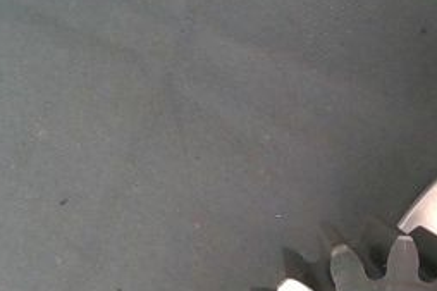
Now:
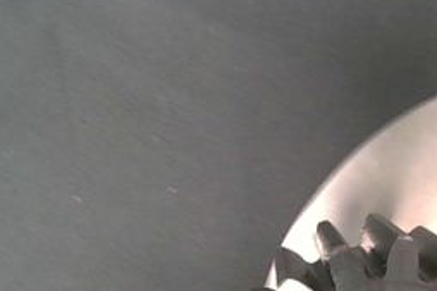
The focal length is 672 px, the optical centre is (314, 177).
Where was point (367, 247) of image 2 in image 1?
on the gripper
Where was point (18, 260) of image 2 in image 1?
[149, 279]
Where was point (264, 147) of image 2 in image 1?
[356, 175]
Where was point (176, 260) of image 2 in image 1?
hidden
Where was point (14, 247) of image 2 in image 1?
[146, 268]
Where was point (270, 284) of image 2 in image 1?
out of view
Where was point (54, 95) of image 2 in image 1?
[173, 137]
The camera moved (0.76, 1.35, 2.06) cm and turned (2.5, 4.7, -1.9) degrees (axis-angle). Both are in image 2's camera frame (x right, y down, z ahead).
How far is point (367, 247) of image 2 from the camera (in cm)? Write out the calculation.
Same point in image 1: it moves with the camera, so can't triangulate
Estimated depth ~ 9.7 cm
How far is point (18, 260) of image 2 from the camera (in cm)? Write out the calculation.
Same point in image 1: (149, 279)
Lens distortion: small
With the camera's turn undone = (149, 279) rotated by (-2.5, -4.7, 1.9) degrees = (84, 305)
Parallax in x = 84 - 18 = 66 px
Pixels from centre = 84 - 314 = -230 px
Depth = (focal length * move right - pixels from centre * move ahead) / parallax = (672 * 0.76 - (-230) * 2.06) / 66 = (510.72 - (-473.8)) / 66 = 984.52 / 66 = 14.9 cm
